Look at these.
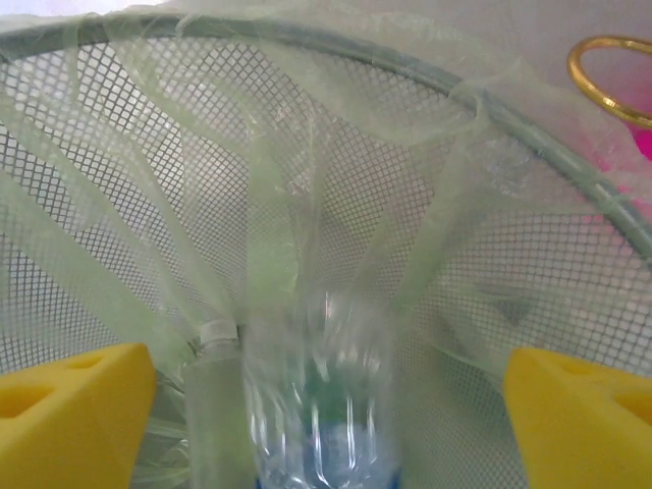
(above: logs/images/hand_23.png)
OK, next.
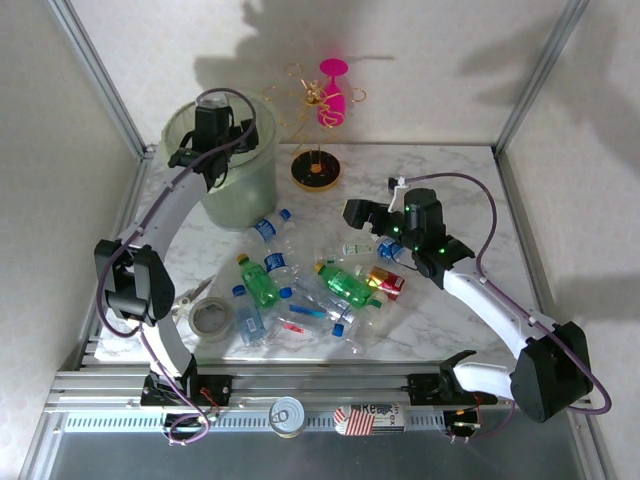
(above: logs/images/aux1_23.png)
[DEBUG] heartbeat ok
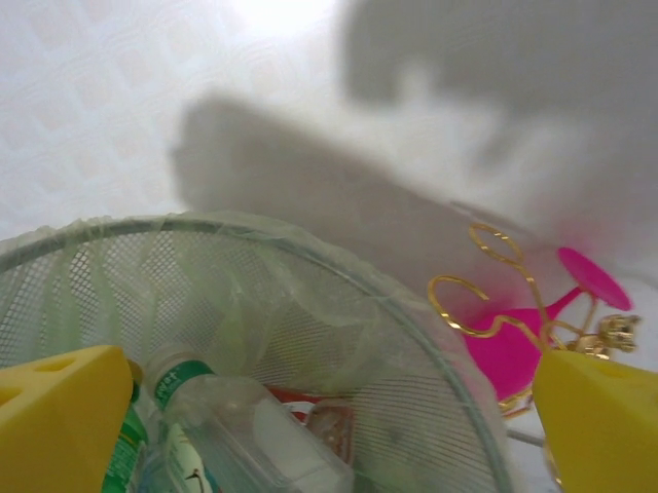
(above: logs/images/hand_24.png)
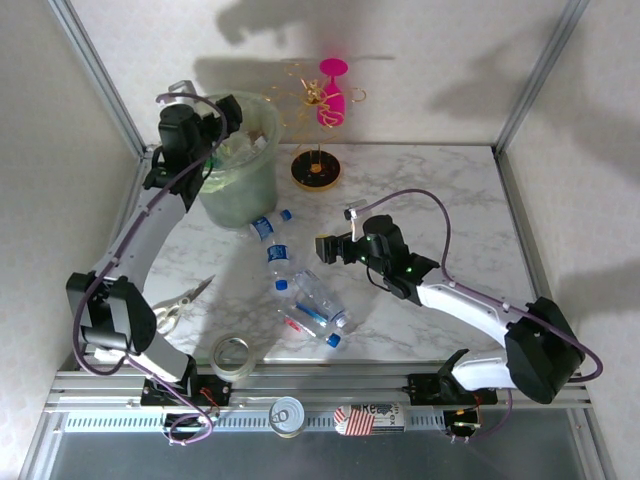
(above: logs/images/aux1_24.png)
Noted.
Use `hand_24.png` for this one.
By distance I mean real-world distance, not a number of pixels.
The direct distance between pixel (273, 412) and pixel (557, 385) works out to 6.8 inches.
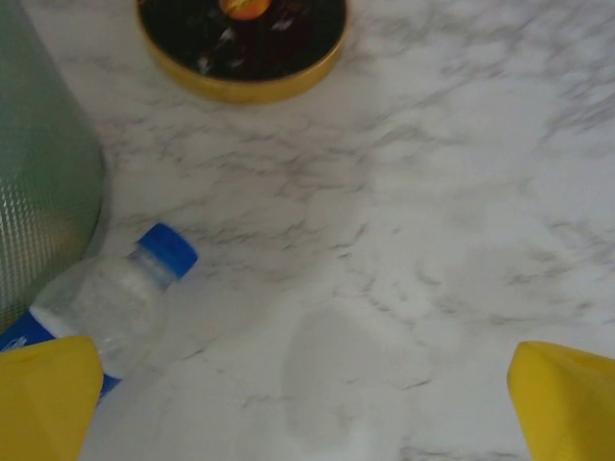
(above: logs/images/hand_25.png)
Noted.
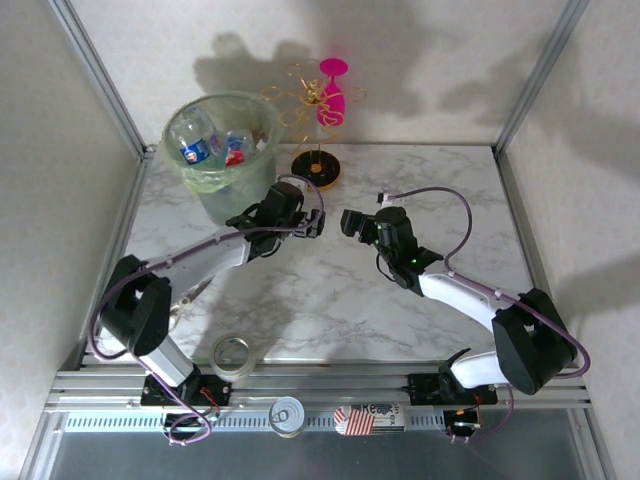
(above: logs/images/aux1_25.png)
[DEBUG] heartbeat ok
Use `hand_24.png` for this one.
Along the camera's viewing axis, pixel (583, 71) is 11.1 inches out.
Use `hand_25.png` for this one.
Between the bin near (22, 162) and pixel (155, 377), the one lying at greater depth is pixel (155, 377).
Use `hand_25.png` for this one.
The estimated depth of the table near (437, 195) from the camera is 10.9 inches.
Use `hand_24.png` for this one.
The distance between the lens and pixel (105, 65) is 12.0 inches.
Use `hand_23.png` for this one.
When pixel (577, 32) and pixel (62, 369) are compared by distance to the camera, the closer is pixel (62, 369).
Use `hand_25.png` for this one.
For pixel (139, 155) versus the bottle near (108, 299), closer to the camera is the bottle near (108, 299).
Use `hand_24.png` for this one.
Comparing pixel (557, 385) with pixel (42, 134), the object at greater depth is pixel (42, 134).
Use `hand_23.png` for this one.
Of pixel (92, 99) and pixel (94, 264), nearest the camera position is pixel (92, 99).
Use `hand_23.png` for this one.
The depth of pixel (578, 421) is 2.7 inches.
